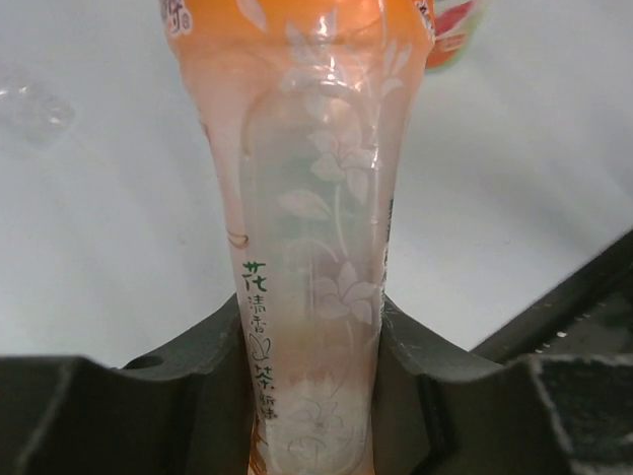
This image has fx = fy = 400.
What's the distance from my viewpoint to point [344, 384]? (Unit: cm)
9.8
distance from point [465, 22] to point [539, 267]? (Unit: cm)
21.7
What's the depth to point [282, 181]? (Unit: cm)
7.7
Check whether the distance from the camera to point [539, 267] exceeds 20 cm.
yes
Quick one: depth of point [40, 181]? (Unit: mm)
398
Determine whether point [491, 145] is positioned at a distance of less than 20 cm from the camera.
no
